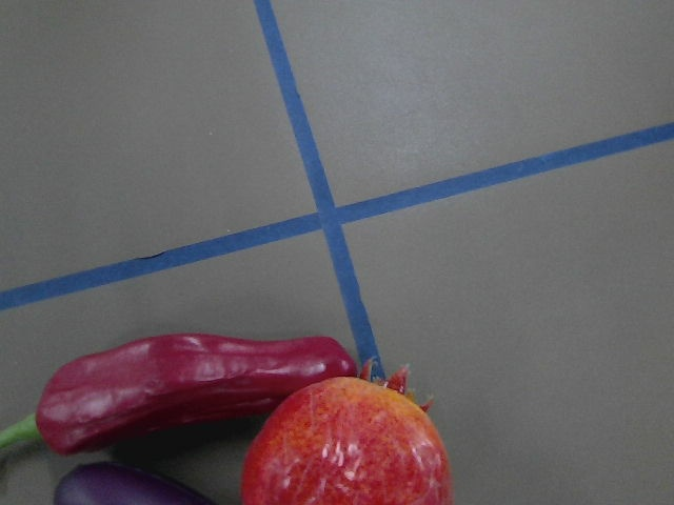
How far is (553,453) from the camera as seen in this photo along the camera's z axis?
226 mm

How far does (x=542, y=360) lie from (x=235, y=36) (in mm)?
254

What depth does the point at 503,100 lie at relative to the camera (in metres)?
0.285

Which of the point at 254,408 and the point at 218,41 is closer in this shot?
the point at 254,408

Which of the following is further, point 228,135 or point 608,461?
point 228,135

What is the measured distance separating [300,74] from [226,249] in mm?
117

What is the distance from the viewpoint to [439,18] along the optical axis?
303 millimetres

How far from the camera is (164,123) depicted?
277 millimetres

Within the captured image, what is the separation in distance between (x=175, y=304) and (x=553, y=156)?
220mm

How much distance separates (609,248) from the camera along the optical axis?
25.8cm

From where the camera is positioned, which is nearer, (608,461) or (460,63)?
(608,461)

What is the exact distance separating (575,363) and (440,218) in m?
0.099

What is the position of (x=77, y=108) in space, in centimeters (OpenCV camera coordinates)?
(-15.0, -8.2, 27.9)

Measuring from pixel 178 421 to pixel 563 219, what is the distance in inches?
8.56

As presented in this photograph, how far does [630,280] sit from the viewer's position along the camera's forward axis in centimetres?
25.4

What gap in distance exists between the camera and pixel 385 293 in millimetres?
250

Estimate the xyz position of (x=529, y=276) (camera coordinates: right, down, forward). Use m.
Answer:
(0.100, 0.013, 0.253)

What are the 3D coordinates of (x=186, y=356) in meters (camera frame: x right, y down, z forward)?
(-0.062, 0.044, 0.202)

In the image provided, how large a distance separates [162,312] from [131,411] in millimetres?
58

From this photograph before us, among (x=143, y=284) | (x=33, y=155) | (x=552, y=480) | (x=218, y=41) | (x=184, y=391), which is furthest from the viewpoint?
(x=218, y=41)

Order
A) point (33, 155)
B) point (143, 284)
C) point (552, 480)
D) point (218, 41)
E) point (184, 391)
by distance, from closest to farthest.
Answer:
point (184, 391)
point (552, 480)
point (143, 284)
point (33, 155)
point (218, 41)

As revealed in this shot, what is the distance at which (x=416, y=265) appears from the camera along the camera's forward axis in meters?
0.255

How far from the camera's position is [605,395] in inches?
9.25
